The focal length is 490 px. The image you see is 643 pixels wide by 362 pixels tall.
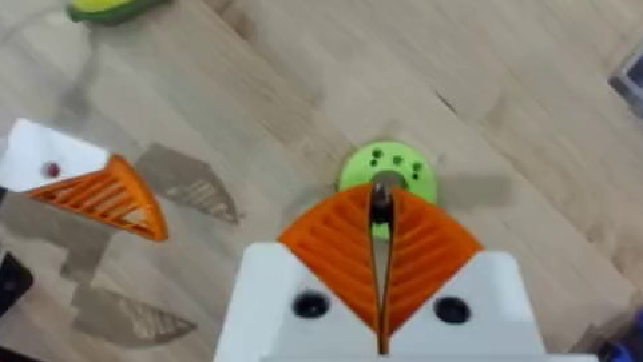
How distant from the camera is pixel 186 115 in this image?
1.517ft

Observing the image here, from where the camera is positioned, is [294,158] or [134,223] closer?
[134,223]

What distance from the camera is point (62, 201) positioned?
29.3 cm

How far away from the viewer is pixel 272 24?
1.495 feet

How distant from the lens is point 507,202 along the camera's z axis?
17.82 inches

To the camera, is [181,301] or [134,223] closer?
[134,223]

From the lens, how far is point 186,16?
45.9 centimetres

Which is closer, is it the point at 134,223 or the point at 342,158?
the point at 134,223

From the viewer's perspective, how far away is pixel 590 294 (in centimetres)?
45.3

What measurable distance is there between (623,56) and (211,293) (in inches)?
17.77

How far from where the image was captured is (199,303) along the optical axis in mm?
468

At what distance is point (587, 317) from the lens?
0.454 m

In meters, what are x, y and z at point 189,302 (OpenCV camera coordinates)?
(-0.121, 0.112, 0.468)

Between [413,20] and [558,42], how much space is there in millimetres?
140

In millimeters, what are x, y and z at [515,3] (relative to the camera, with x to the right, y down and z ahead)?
(184, -169, 445)

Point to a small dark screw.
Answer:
[381,203]

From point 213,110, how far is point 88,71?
0.117 metres

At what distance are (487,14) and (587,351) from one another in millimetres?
339
